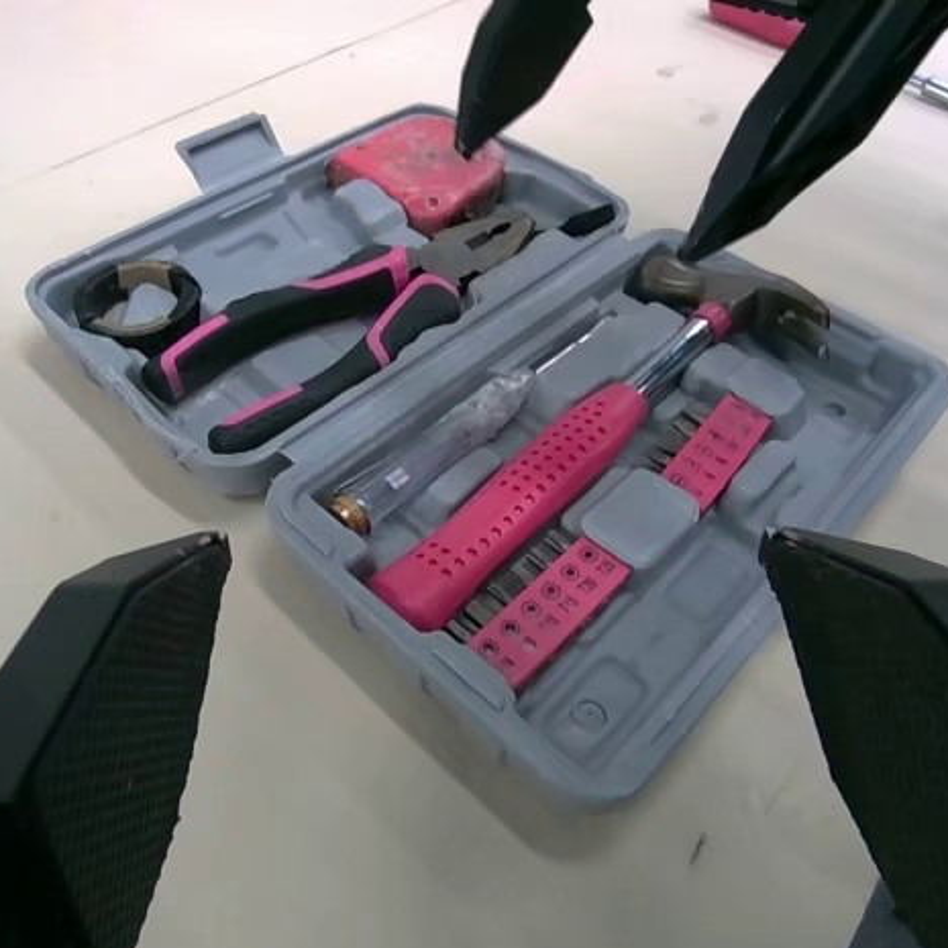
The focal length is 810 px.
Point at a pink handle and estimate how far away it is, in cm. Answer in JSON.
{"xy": [445, 569], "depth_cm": 19.9}
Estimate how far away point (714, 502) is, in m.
0.222
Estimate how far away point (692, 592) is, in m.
0.208
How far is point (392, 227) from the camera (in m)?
0.306
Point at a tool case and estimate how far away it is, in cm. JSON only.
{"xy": [594, 728], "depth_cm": 18.4}
